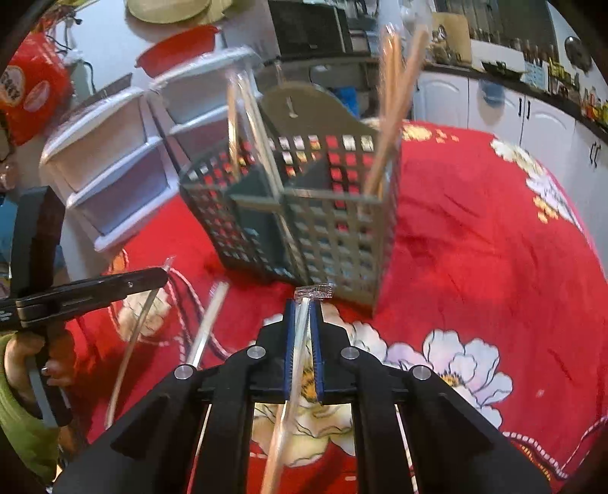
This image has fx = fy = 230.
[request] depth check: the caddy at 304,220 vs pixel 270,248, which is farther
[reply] pixel 270,248
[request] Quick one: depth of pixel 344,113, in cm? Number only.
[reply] 14.8
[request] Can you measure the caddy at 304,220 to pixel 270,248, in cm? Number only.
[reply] 6.0
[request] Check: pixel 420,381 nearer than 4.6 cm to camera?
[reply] no
